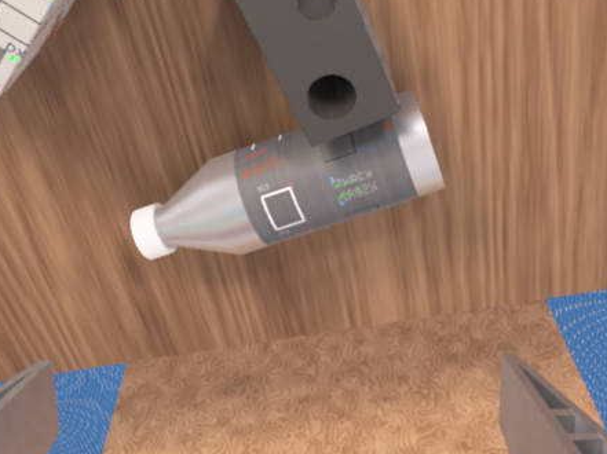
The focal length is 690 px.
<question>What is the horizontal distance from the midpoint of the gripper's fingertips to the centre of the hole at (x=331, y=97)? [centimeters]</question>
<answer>~4.2 cm.</answer>
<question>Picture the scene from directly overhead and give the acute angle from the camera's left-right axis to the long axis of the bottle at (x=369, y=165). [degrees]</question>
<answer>~21°.</answer>
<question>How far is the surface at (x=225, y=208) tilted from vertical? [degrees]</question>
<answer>~60°.</answer>
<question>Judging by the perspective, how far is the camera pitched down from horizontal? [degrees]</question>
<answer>~54°.</answer>
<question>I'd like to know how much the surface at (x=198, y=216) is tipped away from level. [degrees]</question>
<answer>~38°.</answer>
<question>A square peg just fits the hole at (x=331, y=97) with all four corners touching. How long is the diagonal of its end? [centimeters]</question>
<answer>~2.3 cm.</answer>
